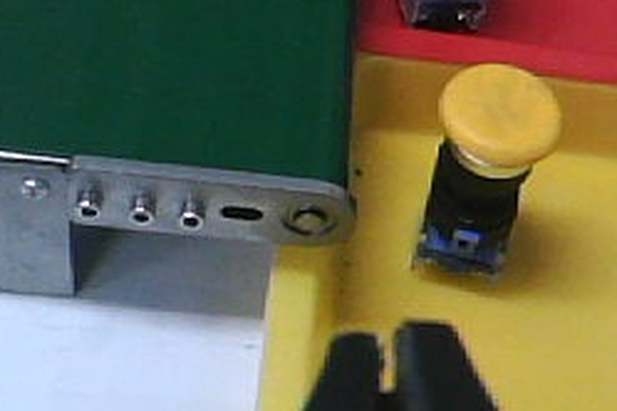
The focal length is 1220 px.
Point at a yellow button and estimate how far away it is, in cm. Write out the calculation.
Location: (501, 115)
Endpoints: (439, 116), (561, 116)
Apparent size = 561 - 439 = 122 px
True size ≈ 3.7 cm
Depth = focal length × true size / apparent size = 1220 × 3.7 / 122 = 37.0 cm
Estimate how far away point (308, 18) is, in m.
0.384
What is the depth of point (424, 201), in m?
0.432
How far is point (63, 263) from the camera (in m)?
0.372
